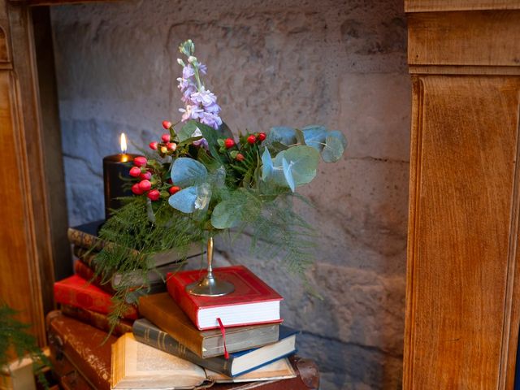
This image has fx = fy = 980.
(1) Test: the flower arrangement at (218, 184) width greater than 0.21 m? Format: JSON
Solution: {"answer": true}
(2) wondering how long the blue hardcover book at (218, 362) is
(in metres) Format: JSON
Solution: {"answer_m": 0.25}
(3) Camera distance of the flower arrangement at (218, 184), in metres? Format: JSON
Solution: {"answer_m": 1.41}
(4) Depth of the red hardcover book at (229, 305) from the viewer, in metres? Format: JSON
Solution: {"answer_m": 1.48}
